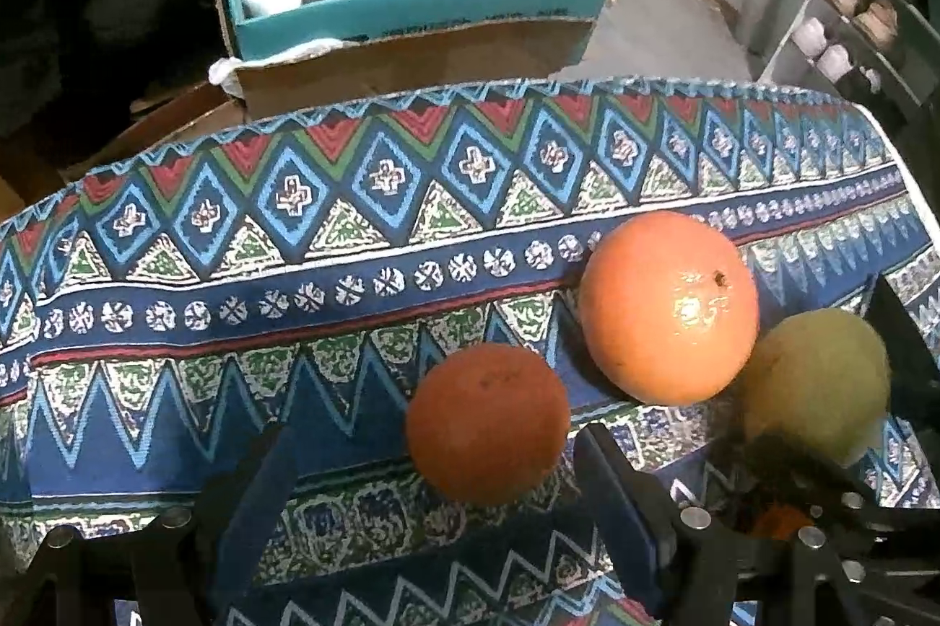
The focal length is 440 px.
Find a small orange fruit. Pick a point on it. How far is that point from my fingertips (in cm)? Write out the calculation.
Where the fingertips would meet: at (432, 425), depth ≈ 13.1 cm
Small orange fruit: at (486, 420), depth ≈ 10.6 cm
Forward = object depth - fingertip depth = 10.6 - 13.1 = -2.5 cm
Right of the fingertips ≈ 1.3 cm
Down from the fingertips ≈ -0.7 cm
Distance = √(forward² + right² + down²) = √((-2.5)² + 1.3² + (-0.7)²) = 2.9 cm
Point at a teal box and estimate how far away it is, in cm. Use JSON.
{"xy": [366, 16], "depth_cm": 27.8}
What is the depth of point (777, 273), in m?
0.18
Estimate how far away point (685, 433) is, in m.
0.15
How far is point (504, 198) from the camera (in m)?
0.17
